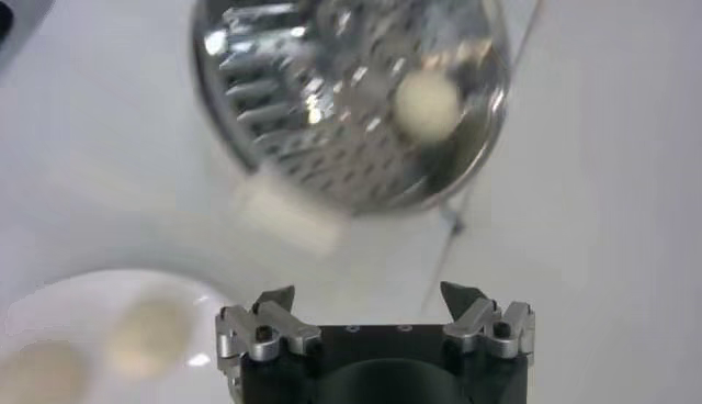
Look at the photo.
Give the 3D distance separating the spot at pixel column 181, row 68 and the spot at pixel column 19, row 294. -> 29.7 cm
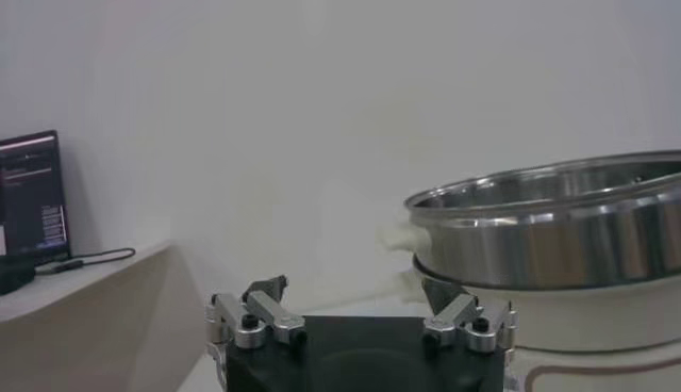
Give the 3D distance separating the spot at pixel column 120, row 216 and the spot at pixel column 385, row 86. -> 59.9 cm
